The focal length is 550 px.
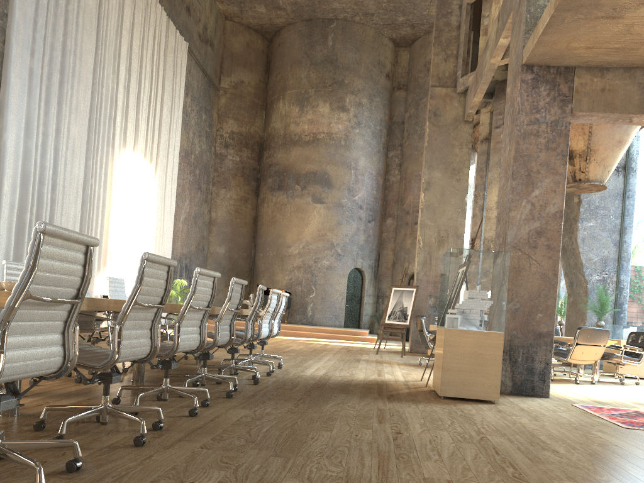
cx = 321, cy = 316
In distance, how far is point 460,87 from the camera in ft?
43.1

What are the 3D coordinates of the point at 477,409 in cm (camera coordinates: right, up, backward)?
(144, -86, -510)

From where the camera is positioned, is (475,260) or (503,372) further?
(475,260)

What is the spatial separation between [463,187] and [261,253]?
9857 mm

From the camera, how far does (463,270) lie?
189 feet

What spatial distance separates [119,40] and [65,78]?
2.78 m

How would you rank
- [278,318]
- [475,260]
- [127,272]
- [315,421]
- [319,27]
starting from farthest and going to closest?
[475,260] → [319,27] → [127,272] → [278,318] → [315,421]

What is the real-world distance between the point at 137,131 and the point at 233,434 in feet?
41.1

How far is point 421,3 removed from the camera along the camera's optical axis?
18770mm

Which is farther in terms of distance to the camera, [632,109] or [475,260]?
[475,260]

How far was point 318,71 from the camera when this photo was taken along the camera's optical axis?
20.2 meters

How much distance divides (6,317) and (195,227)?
18.0m

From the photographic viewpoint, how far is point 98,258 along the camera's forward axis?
1251 centimetres

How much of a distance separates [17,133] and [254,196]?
12.9 m

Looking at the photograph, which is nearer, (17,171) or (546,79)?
(546,79)

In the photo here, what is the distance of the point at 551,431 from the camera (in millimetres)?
4267

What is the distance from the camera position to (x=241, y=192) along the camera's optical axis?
21.5 metres

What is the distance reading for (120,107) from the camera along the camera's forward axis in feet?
42.7

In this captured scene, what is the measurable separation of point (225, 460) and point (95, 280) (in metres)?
10.9

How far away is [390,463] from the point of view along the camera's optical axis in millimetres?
2949

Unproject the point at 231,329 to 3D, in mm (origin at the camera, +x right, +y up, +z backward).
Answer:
(-828, -119, -5072)

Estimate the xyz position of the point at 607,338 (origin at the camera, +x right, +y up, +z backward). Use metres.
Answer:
(4.42, -0.34, -8.54)

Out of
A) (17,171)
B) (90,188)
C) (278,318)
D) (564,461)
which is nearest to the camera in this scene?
(564,461)
